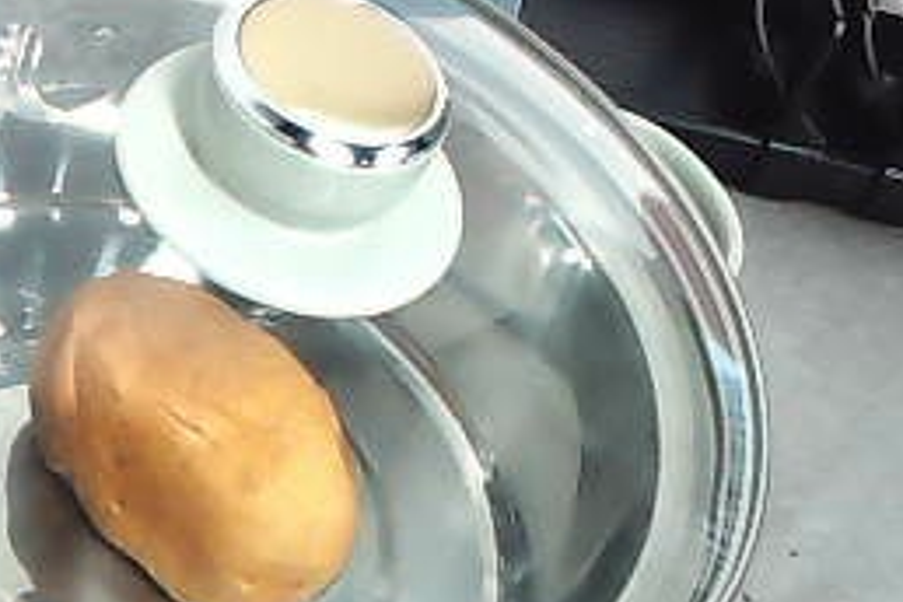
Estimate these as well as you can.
**What's the distance from my viewpoint to the potato at x=201, y=449? Report lengths in millimetres. Return JSON.**
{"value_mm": 358}

**The potato at x=201, y=449 — real length? Report lengths in millimetres. Return JSON.**
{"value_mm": 88}

**would the potato at x=201, y=449 be more than 120 mm across
Return JSON.**
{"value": false}

